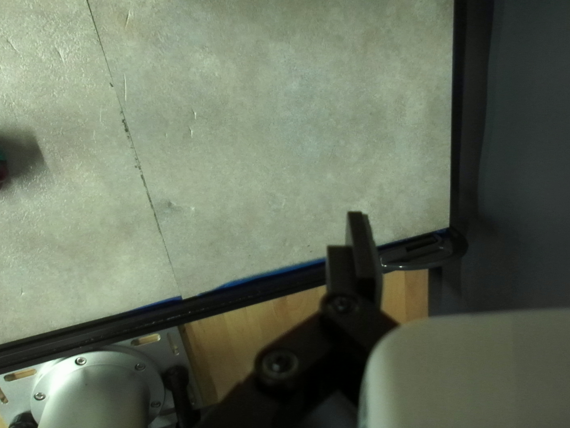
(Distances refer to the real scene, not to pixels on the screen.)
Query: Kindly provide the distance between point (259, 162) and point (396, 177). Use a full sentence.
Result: Between point (259, 162) and point (396, 177), the distance is 14.7 centimetres.
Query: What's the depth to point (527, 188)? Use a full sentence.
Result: In camera coordinates, point (527, 188) has a depth of 43.1 centimetres.
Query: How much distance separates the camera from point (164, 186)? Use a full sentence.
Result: The z-distance from the camera to point (164, 186) is 38.8 centimetres.
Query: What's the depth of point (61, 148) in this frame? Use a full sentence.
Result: Seen from the camera, point (61, 148) lies at a depth of 35.7 centimetres.
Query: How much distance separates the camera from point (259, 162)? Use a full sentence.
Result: Point (259, 162) has a depth from the camera of 39.9 centimetres.
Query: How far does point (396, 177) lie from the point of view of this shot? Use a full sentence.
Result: The camera sees point (396, 177) at a depth of 43.9 centimetres.
